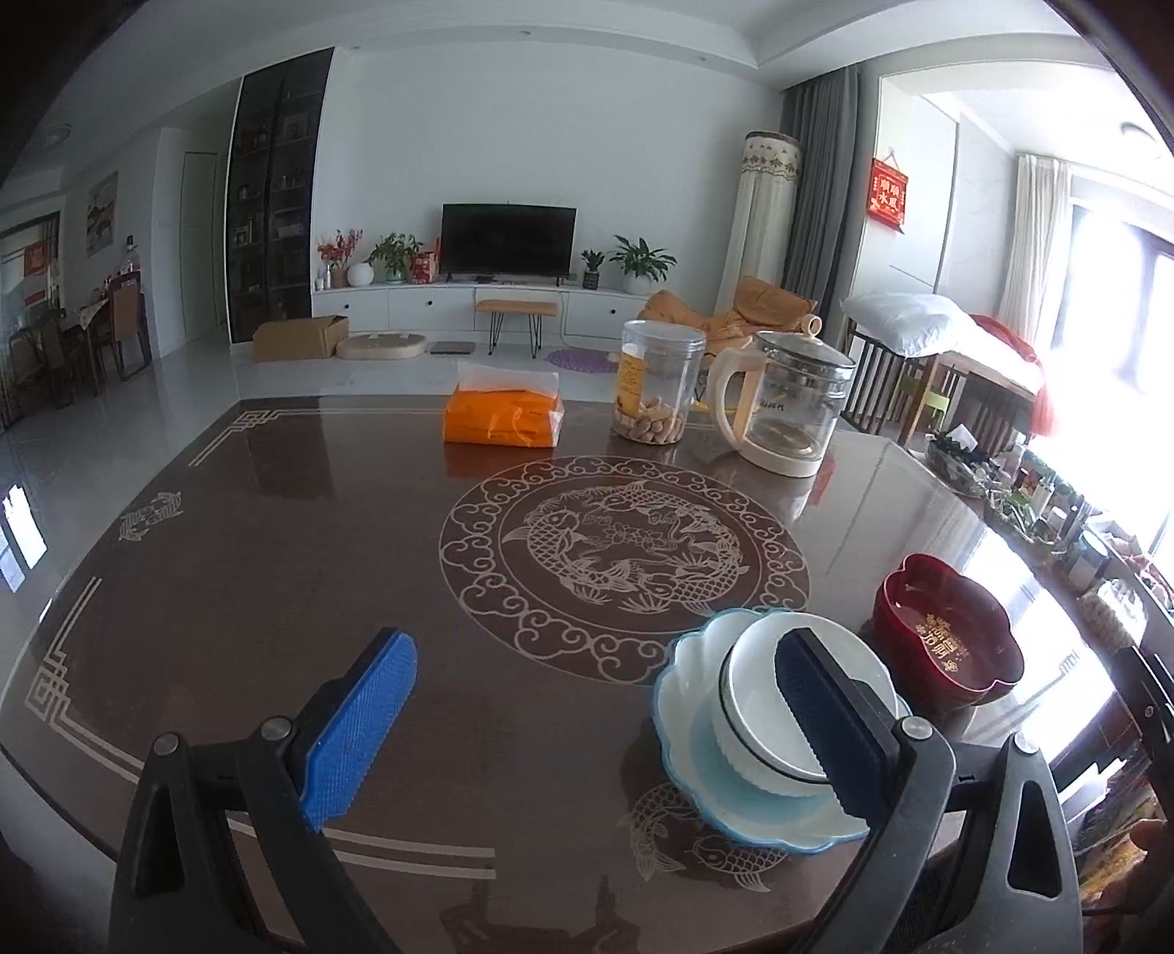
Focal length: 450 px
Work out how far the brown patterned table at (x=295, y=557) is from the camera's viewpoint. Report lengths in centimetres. Roughly 33.8 centimetres.
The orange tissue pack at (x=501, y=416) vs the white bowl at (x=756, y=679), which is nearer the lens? That would be the white bowl.
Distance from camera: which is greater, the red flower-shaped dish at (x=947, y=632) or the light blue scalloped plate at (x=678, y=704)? the red flower-shaped dish
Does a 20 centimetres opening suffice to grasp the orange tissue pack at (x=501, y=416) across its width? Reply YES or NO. YES
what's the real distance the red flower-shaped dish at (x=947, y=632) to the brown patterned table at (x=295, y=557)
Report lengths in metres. Around 0.608 metres, point to point.
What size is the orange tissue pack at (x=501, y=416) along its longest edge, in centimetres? Somewhere around 14.4 centimetres.
